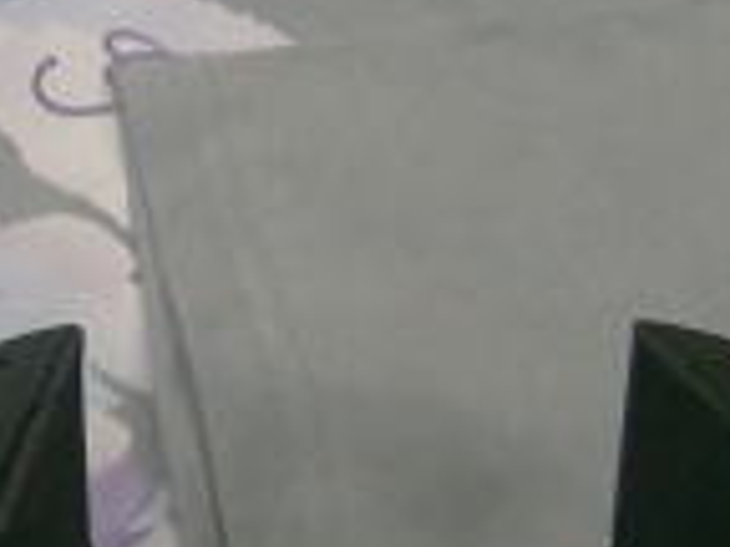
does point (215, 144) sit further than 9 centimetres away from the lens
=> yes
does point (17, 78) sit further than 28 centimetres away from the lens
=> no
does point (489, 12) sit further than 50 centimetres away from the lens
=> no
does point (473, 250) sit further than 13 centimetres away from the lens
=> yes
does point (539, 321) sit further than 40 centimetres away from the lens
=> no
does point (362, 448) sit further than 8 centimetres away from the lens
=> yes
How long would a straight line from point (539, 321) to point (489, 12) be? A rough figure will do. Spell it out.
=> eight centimetres
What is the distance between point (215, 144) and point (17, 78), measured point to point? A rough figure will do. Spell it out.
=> four centimetres
